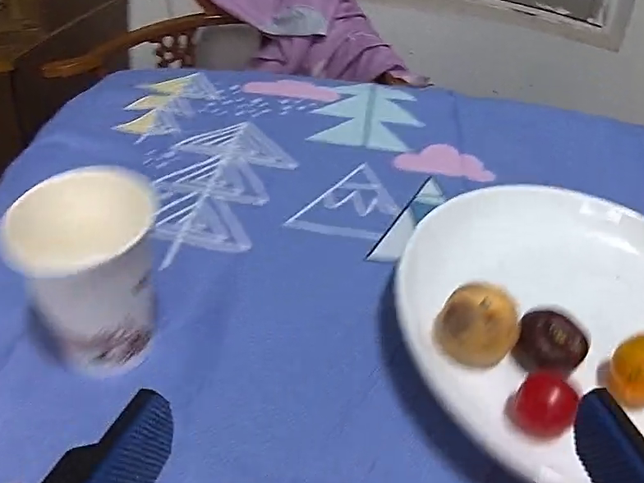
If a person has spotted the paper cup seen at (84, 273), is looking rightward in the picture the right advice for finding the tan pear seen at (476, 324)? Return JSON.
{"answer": "yes"}
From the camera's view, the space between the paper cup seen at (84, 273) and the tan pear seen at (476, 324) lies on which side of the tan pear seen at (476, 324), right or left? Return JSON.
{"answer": "left"}
